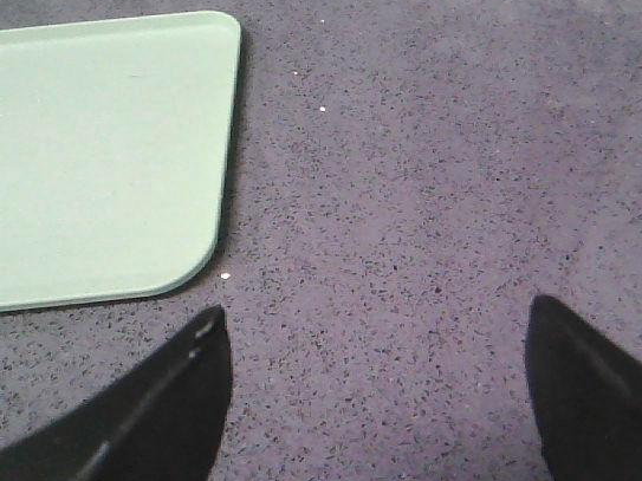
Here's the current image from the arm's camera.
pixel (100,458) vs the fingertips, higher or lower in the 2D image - lower
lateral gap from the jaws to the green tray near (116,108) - left: 0.191 m
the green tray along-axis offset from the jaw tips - 0.315 m
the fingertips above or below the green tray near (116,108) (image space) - below
